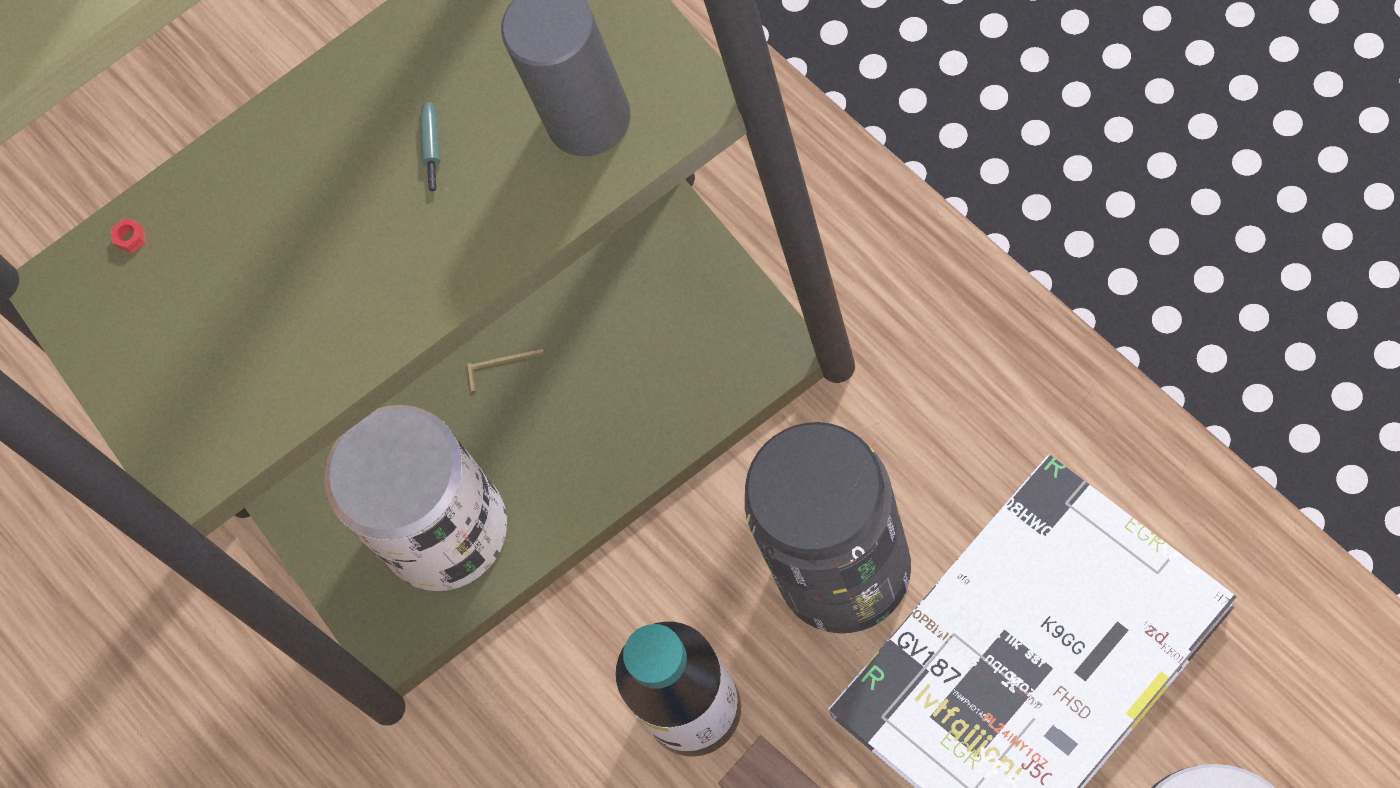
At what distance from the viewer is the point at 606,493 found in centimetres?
132.2

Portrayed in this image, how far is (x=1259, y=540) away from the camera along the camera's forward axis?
1.272 meters

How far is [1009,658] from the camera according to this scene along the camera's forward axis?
1248mm

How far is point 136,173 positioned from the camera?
1.464 m

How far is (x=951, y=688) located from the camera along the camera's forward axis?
1.248m

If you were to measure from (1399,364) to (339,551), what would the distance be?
98.5cm

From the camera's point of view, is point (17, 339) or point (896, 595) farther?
point (17, 339)

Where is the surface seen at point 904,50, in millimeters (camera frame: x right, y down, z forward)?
(183, -307, 2101)

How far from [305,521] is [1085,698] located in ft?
1.477

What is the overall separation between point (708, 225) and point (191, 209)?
0.384m

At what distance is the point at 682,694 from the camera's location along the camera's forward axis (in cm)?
118.9

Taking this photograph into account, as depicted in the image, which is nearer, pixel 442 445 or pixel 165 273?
pixel 165 273

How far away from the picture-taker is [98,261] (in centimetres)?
106.4

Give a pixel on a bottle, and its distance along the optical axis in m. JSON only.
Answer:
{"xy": [678, 688], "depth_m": 1.186}

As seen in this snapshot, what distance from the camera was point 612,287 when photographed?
1.365m

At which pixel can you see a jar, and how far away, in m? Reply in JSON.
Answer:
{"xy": [828, 527], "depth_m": 1.153}

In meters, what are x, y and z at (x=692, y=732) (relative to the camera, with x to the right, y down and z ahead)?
(-0.004, 0.177, 1.229)

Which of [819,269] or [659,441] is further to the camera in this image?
[659,441]

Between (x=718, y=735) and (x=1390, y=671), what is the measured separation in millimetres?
356
